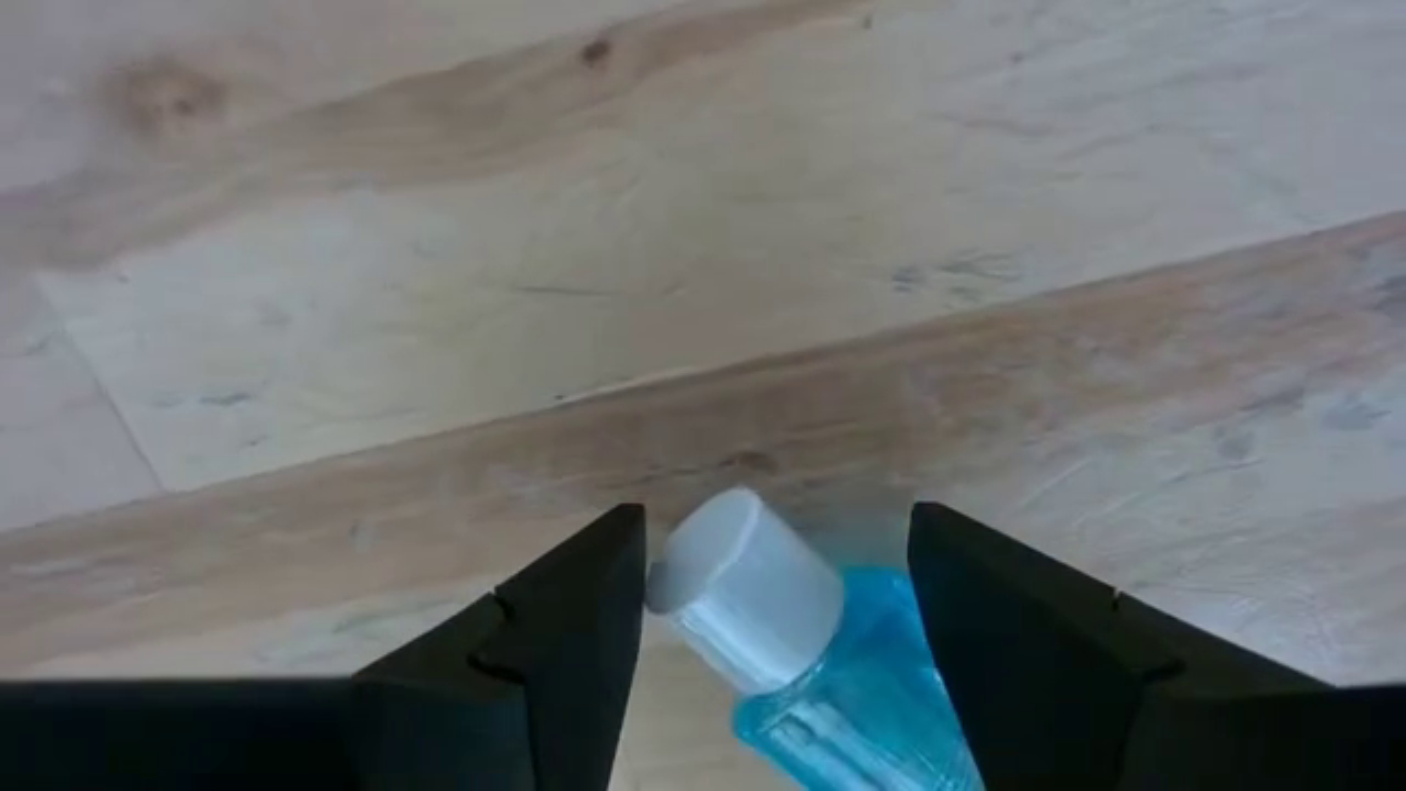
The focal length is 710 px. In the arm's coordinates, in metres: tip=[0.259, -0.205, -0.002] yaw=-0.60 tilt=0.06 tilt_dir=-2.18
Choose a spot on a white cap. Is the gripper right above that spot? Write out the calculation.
White cap: pixel (743, 589)
Spot straight below the gripper: (774, 526)
Offset right in the image ≈ -0.005 m
Offset up in the image ≈ -0.002 m
Image right, in the arm's axes = (cos(yaw), sin(yaw)) = (cos(-0.60), sin(-0.60)) = (0.825, -0.565)
Image up, in the arm's axes = (-sin(yaw), cos(yaw)) = (0.565, 0.825)
Move = offset right * image right + offset up * image up = -0.005 * (0.825, -0.565) + (-0.002) * (0.565, 0.825) = (-0.005, 0.001) m
Target = tip + move = (0.259, -0.205) + (-0.005, 0.001) = (0.254, -0.204) m
Length of the move = sqrt((-0.005)^2 + 0.001^2) = 0.005 m
Lined up (within 0.02 m)? 0.005 < 0.02, so yes
